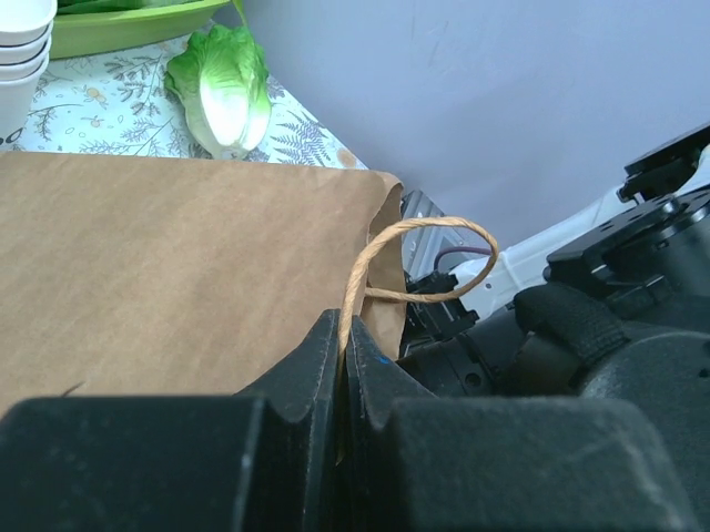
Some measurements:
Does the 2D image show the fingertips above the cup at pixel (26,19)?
no
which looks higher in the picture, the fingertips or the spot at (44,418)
the fingertips
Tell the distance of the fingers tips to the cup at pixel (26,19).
321mm
